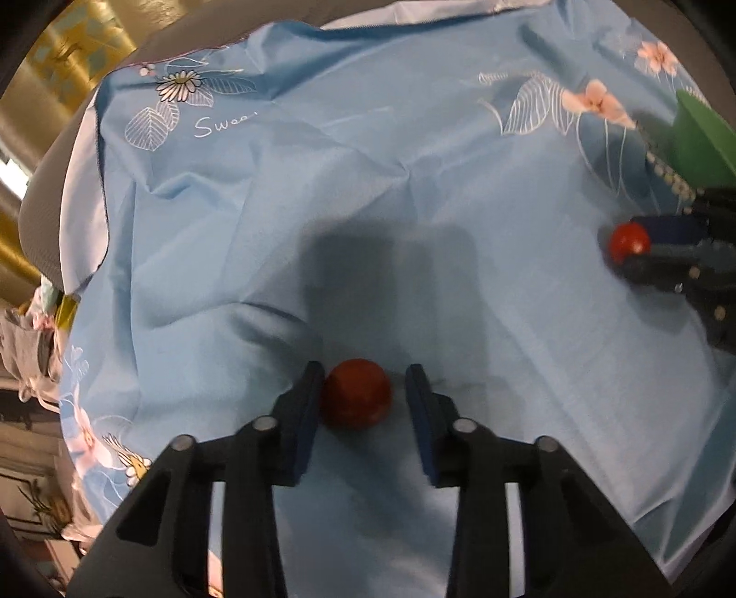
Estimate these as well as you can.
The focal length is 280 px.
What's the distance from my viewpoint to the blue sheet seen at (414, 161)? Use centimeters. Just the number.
13.9
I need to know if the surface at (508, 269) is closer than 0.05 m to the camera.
No
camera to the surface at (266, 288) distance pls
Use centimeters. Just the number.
13.4
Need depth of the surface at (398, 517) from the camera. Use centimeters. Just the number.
9.6
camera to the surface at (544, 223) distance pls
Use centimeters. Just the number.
14.0
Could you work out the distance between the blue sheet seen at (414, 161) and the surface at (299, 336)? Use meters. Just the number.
0.111
